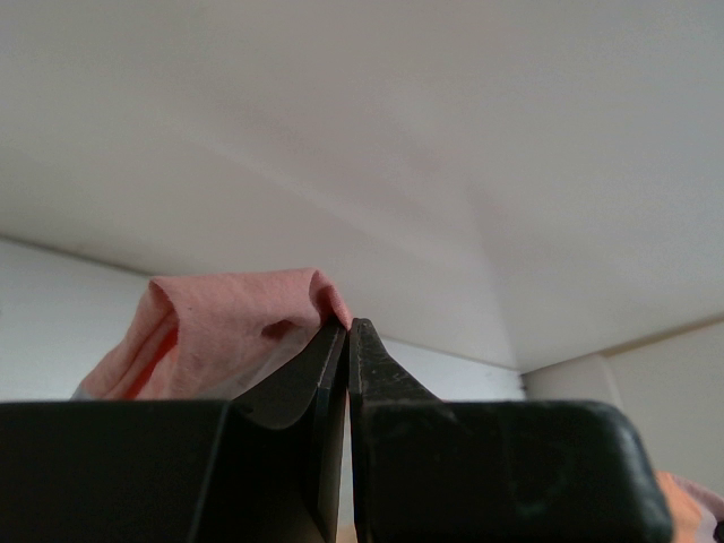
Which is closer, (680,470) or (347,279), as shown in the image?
(347,279)

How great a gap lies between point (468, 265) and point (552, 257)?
3.43 inches

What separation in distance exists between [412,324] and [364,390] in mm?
514

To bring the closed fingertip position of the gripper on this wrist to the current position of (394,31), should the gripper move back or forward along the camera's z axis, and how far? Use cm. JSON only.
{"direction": "forward", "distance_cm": 7.3}

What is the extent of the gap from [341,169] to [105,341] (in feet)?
0.838

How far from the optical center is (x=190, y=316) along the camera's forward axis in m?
0.135

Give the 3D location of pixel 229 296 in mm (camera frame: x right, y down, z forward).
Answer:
(-44, 6, 143)

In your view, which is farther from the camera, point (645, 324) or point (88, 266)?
point (645, 324)

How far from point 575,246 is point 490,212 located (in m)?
0.124

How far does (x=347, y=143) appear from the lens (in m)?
0.291

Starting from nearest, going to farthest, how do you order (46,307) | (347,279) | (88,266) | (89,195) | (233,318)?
1. (233,318)
2. (89,195)
3. (46,307)
4. (88,266)
5. (347,279)

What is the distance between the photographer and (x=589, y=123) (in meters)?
0.288

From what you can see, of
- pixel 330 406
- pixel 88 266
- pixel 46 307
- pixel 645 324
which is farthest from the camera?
pixel 645 324

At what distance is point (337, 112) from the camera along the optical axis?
0.267 meters

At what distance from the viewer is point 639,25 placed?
22.8cm

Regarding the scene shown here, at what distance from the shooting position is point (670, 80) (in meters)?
0.261

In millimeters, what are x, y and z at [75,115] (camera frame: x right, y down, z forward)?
(-169, -95, 256)

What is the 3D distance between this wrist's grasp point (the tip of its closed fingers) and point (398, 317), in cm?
42.3

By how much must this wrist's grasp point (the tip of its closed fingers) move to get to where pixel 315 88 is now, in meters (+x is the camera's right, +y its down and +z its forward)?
(-0.023, -0.124, 0.101)

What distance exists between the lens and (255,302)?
0.145 metres

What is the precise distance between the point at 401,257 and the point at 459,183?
0.116 metres

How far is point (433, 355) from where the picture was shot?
69.9cm

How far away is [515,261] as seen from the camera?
1.504 ft

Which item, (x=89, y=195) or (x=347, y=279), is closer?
(x=89, y=195)

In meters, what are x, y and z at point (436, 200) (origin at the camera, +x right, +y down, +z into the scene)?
(0.057, -0.062, 0.355)

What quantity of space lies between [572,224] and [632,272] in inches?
6.30

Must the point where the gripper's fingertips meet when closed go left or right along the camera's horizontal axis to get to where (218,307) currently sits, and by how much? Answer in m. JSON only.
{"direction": "left", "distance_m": 0.040}
